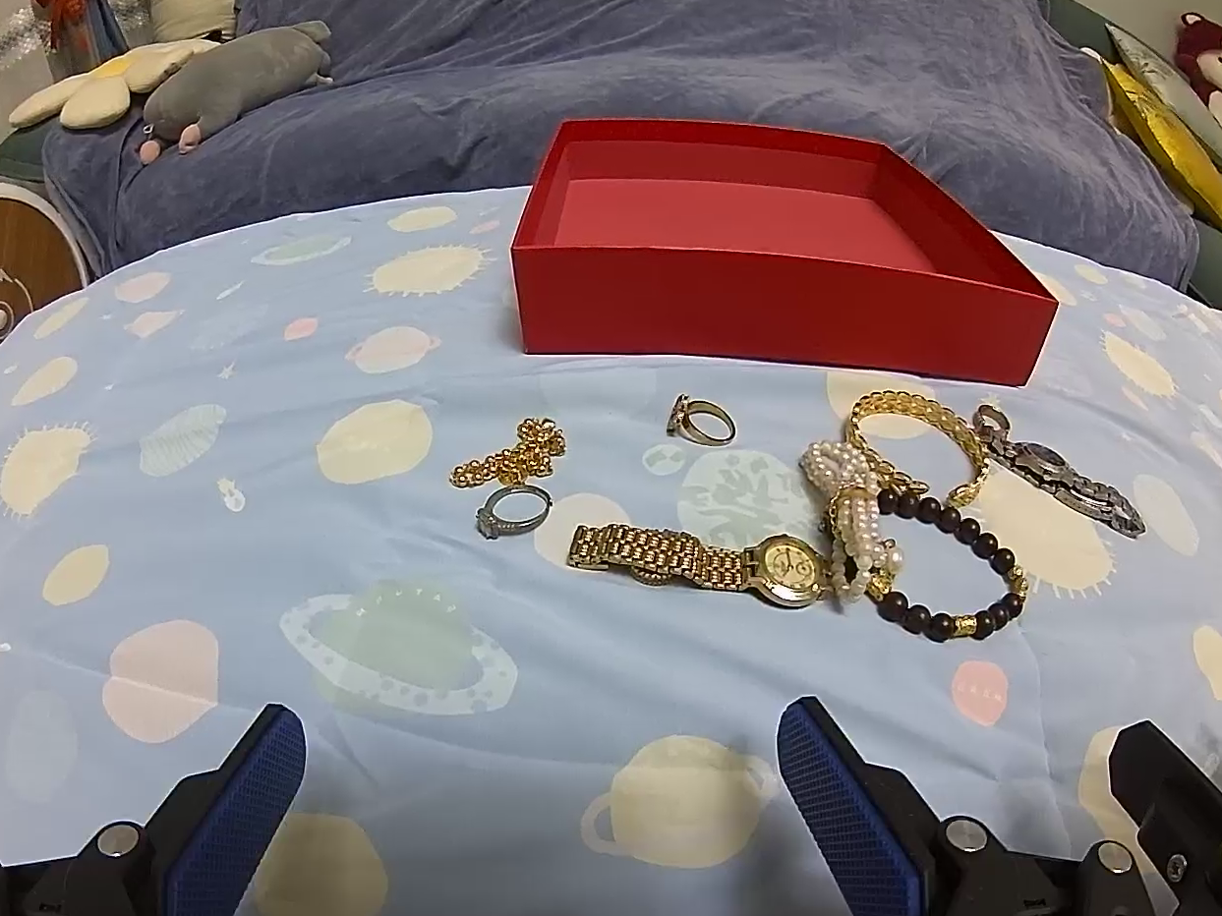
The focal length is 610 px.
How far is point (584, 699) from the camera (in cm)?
14.9
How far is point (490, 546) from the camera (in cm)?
18.4
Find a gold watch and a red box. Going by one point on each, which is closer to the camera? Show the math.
Gold watch: at (782, 569), depth ≈ 16.2 cm
Red box: at (842, 276), depth ≈ 19.7 cm
Comparison: 16.2 < 19.7
Closer to the camera: gold watch
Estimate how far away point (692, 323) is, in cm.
22.6
